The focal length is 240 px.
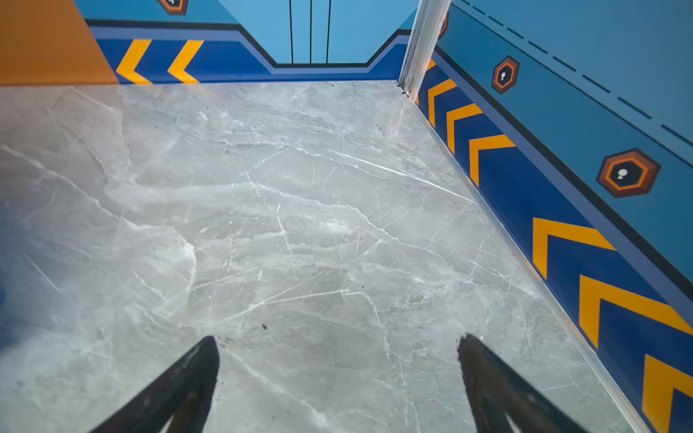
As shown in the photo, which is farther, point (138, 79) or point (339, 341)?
point (138, 79)

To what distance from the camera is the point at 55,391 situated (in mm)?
185

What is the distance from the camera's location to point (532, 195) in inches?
13.48

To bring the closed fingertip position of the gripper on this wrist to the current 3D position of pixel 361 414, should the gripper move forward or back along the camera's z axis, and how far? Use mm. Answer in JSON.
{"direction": "forward", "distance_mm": 105}

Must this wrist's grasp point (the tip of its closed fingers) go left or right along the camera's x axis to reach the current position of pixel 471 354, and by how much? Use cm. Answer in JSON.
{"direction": "right", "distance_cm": 4.8}

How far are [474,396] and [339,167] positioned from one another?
30.7 cm

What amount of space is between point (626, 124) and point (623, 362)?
0.241m

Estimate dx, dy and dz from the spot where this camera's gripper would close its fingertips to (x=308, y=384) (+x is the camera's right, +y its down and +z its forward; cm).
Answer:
(-2.6, 8.8, 11.2)

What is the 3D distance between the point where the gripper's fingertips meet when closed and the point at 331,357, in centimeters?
14.6

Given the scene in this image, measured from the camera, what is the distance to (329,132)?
406 mm

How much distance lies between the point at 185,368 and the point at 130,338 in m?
0.197

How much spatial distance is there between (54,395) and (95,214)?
6.61 inches

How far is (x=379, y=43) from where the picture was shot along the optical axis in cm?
51.1

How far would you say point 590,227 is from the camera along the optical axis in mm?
283

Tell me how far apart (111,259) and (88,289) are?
0.031 m

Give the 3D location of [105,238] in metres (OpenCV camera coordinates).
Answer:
(-0.250, 0.029, 0.259)

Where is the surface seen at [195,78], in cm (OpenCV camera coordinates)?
(-28.2, -24.3, 47.8)

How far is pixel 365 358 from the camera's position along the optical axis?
0.732ft

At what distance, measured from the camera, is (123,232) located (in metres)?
0.266

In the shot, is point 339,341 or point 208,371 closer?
point 208,371

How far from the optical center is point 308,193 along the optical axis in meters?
0.328

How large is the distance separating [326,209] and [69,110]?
1.389 feet

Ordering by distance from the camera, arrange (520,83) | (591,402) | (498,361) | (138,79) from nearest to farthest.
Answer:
(498,361)
(591,402)
(520,83)
(138,79)

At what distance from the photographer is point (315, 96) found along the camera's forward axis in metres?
0.464

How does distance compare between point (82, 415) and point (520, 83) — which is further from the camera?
point (520, 83)

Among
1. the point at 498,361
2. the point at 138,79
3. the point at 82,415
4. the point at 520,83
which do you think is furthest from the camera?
the point at 138,79

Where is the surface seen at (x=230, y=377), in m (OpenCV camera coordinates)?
(-0.091, 0.131, 0.203)
